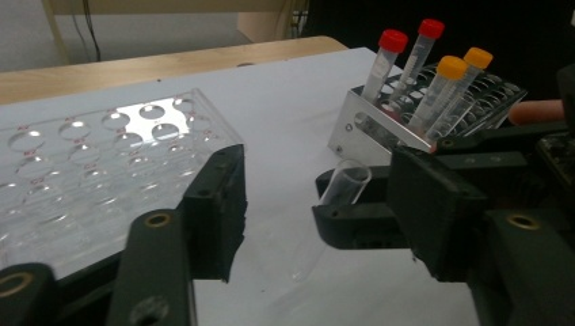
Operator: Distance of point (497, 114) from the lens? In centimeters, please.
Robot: 31.6
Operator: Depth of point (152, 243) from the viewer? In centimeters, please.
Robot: 6.5
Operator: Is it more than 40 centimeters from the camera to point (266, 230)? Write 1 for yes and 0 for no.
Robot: 0
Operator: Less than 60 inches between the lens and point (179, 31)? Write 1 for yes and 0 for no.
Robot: 0
